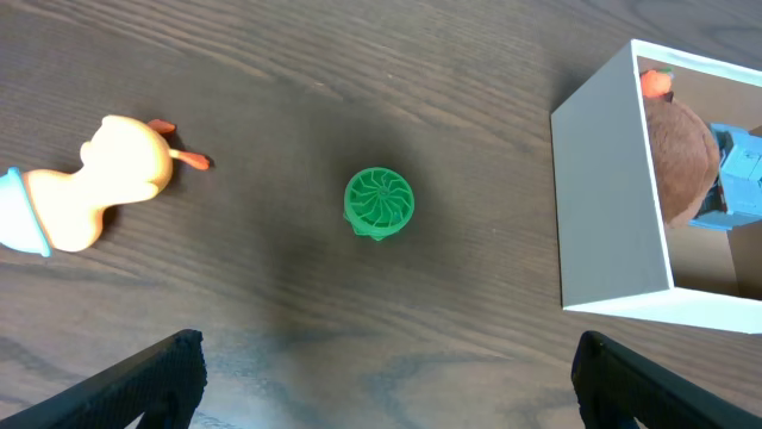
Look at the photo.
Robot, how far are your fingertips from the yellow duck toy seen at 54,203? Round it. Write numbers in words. Nine inches.
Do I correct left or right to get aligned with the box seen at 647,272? Right.
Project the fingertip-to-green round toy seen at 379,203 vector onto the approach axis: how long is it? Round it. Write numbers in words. Seven inches.
